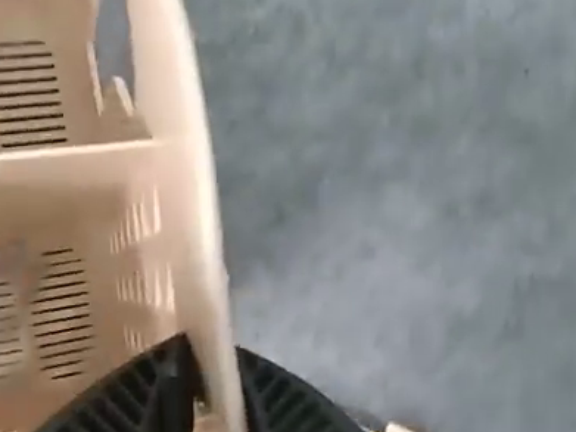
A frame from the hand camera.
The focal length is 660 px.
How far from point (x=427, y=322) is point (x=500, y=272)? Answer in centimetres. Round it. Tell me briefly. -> Just about 3 cm.
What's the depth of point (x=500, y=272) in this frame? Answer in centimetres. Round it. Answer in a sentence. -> It's roughly 25 cm from the lens.
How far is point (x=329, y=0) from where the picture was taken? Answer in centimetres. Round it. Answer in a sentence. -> It's 25 cm away.
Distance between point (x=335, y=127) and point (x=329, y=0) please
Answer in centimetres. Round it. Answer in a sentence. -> They're about 5 cm apart.
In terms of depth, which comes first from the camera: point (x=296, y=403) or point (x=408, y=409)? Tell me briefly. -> Looks like point (x=296, y=403).
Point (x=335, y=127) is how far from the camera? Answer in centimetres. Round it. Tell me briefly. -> 25 cm from the camera.
